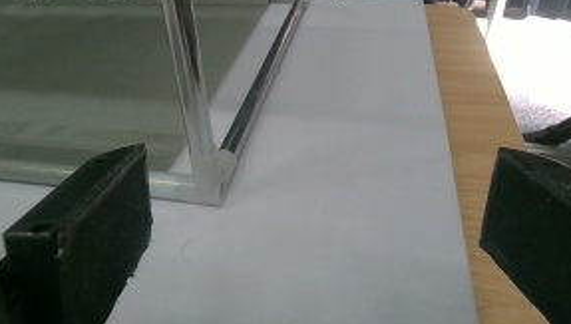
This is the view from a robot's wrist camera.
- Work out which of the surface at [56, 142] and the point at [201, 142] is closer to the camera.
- The point at [201, 142]
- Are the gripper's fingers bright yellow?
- No, they're dark, nearly black.
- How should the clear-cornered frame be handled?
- Grip one of its rods gently and avoid knocking the corner joint.
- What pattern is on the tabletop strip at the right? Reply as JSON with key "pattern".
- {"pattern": "wood grain"}
